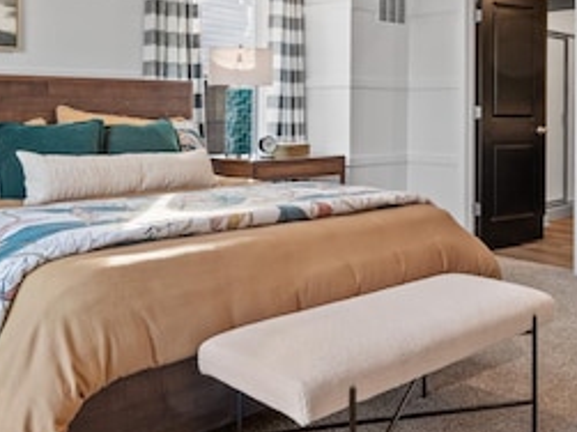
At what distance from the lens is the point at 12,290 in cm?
197

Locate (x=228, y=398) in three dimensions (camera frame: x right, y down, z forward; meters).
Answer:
(-0.18, 0.54, 2.24)

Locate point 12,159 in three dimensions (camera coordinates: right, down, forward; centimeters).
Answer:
(-129, -27, 326)

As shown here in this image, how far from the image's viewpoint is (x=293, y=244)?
7.94 ft

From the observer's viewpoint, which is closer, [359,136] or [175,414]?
[175,414]

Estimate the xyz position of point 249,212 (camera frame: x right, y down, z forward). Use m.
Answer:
(-0.14, -0.02, 2.53)

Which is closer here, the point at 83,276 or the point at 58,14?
the point at 83,276

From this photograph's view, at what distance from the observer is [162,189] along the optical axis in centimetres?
340

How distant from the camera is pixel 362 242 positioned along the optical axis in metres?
2.63

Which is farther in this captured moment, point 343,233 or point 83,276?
point 343,233

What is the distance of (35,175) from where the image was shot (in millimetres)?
3062

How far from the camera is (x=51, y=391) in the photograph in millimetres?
1793

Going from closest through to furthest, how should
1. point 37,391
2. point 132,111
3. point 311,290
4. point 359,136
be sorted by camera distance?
point 37,391
point 311,290
point 132,111
point 359,136

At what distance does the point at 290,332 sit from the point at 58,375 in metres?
0.62

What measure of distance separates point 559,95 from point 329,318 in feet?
20.1

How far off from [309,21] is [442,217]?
275 centimetres

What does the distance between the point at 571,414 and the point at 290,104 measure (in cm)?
320

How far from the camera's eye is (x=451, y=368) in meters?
3.10

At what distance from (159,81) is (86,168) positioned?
146cm

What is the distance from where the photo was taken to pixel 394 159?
5.58 metres

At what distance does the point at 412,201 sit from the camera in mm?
3085

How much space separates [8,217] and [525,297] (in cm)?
176

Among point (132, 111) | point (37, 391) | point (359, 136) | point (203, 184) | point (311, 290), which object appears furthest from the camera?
point (359, 136)
